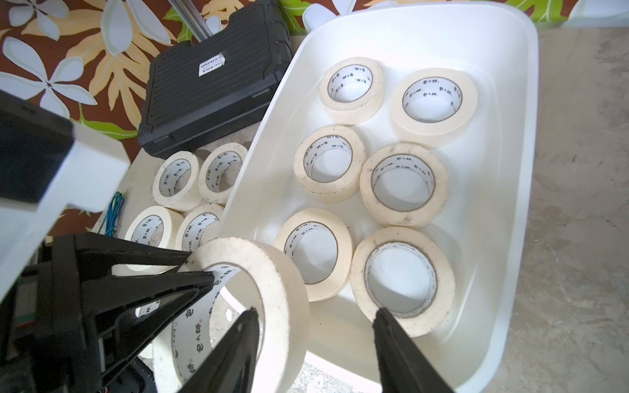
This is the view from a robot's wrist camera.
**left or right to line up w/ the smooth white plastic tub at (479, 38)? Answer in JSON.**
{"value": "right"}

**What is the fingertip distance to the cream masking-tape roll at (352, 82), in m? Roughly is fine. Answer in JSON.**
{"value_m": 0.43}

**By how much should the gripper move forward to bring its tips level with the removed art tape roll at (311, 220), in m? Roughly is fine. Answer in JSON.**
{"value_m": 0.21}

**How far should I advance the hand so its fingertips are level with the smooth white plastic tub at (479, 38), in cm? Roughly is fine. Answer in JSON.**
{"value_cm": 32}

